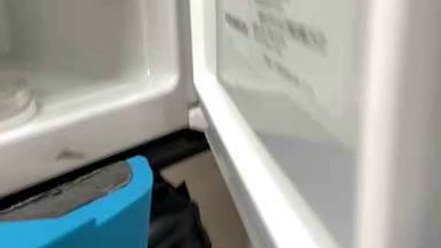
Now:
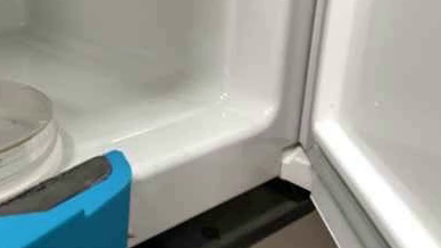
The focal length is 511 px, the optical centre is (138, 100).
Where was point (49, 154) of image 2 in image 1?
[29, 104]
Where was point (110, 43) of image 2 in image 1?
[71, 53]
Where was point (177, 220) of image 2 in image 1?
[115, 147]
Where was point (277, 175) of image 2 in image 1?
[187, 126]
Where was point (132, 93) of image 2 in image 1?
[86, 82]
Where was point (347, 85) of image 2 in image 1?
[208, 52]
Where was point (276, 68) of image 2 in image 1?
[174, 50]
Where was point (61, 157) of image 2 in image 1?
[36, 110]
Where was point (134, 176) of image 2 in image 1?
[82, 115]
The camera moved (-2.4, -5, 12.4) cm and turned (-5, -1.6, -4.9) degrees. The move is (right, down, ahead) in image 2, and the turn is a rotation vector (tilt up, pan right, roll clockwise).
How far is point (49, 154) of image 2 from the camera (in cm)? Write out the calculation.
Same point in image 1: (29, 104)
Lens distortion: small
With the camera's turn undone = (29, 104) rotated by (5, 1.6, 4.9) degrees = (45, 51)
Parallax in y = 51 − 154 = -103 px
Pixels from centre = 51 − 100 = -49 px
Depth = (focal length × move down − pixels from centre × move ahead) / parallax = (511 × (-5) − (-49) × 12.4) / (-103) = (-2555 − (-607.6)) / (-103) = -1947.4 / (-103) = 18.9 cm
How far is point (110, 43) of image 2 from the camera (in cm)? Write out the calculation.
Same point in image 1: (71, 53)
Lens distortion: small
With the camera's turn undone = (71, 53) rotated by (5, 1.6, 4.9) degrees = (91, 3)
Parallax in y = 3 − 43 = -40 px
Pixels from centre = 3 − 100 = -97 px
Depth = (focal length × move down − pixels from centre × move ahead) / parallax = (511 × (-5) − (-97) × 12.4) / (-40) = (-2555 − (-1202.8)) / (-40) = -1352.2 / (-40) = 33.8 cm
